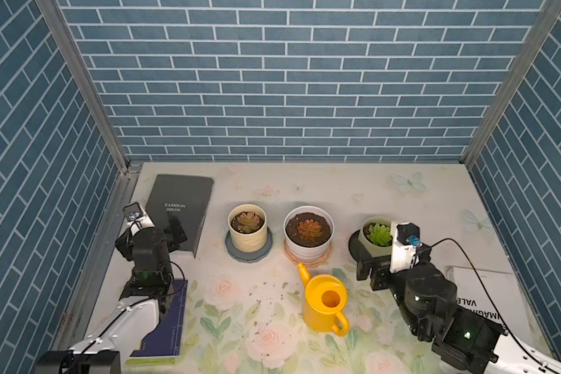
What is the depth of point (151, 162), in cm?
126.0
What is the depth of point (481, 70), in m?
1.013
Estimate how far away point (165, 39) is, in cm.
93.9
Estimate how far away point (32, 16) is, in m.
0.827
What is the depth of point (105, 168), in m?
1.168
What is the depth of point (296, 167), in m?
1.230
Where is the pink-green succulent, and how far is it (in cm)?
(245, 222), 97.1 cm
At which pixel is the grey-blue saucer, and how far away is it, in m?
(247, 257), 0.991 m
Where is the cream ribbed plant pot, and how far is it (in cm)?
(247, 222), 96.9 cm
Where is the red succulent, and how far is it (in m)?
(310, 229), 0.935 m
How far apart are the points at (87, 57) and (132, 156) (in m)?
0.368
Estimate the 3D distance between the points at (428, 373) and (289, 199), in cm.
59.2
